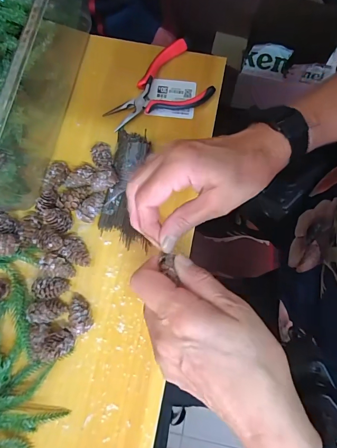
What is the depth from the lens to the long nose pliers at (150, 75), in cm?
38.2
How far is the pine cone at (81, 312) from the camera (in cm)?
32.2
